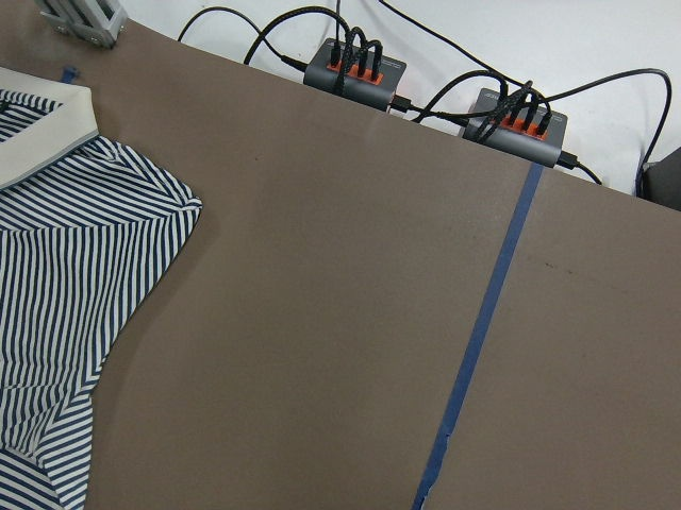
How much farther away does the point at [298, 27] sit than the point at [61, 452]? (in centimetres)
around 20.8 centimeters
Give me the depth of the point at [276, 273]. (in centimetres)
around 38.4 centimeters
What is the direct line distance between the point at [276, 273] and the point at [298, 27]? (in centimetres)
around 32.5 centimeters
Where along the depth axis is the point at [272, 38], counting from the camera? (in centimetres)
around 55.5 centimeters
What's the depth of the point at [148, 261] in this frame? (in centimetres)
around 38.1 centimeters
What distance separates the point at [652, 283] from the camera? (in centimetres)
around 37.5 centimeters
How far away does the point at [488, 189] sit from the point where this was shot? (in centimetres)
around 39.6 centimeters
